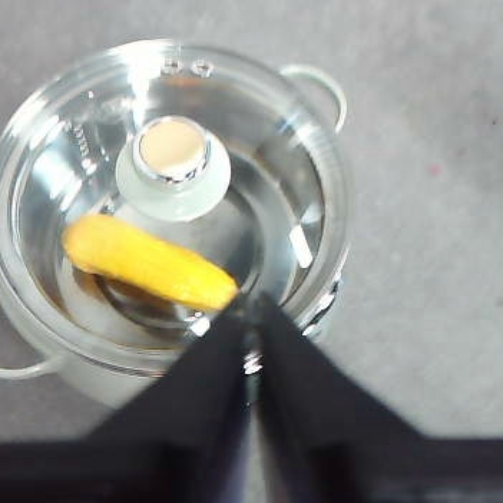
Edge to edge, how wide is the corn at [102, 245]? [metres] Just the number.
0.038

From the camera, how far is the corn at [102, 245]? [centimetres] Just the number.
46.1

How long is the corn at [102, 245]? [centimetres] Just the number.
13.0

